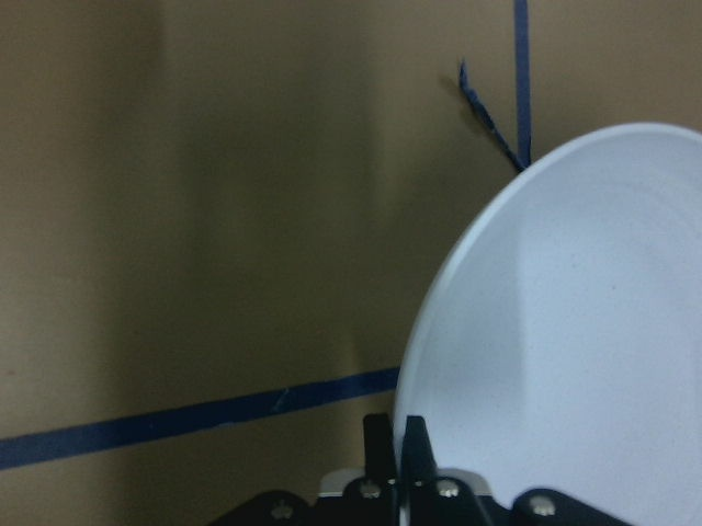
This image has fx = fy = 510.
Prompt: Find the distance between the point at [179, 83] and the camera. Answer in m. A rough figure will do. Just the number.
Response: 0.19

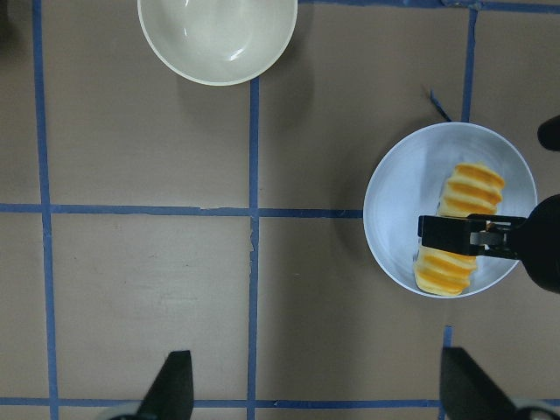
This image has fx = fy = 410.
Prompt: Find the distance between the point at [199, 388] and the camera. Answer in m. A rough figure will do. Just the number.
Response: 0.50

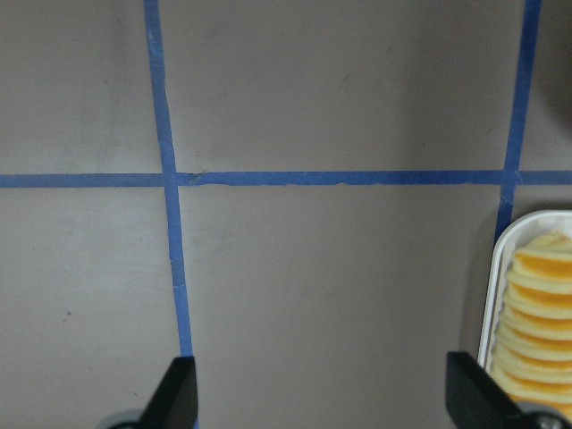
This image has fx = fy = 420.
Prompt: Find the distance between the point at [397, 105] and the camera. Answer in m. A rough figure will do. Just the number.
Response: 0.28

